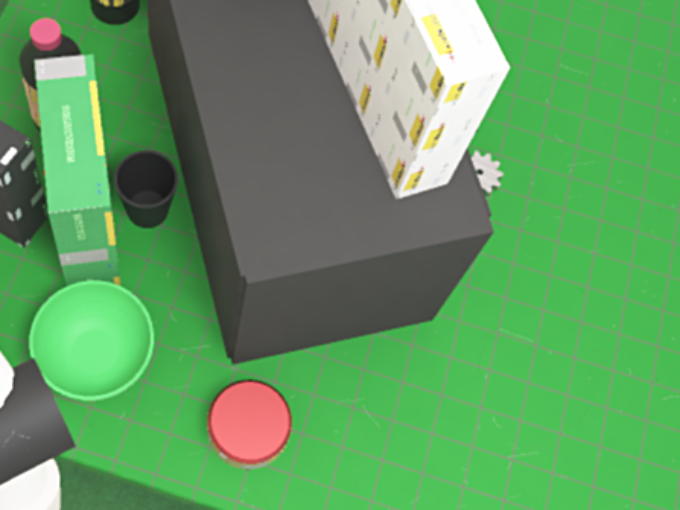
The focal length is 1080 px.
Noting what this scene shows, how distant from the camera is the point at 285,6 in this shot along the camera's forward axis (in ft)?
3.344

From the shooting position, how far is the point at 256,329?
3.413 feet

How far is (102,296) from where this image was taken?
3.651 ft

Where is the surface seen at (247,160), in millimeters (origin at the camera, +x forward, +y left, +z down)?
(953, 82, -84)

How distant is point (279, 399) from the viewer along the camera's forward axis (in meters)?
1.094

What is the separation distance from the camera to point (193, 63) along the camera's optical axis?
0.982 meters

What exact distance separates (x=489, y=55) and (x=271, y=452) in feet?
1.556

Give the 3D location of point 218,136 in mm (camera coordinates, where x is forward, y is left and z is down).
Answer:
(958, 109, -106)

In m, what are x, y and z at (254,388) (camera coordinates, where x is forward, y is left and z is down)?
(1.094, 0.086, 0.135)

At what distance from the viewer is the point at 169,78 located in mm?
1142

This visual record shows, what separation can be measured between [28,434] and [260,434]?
367 millimetres

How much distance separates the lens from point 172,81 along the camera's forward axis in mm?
1120

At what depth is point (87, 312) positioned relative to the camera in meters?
1.121

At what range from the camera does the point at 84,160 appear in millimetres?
969
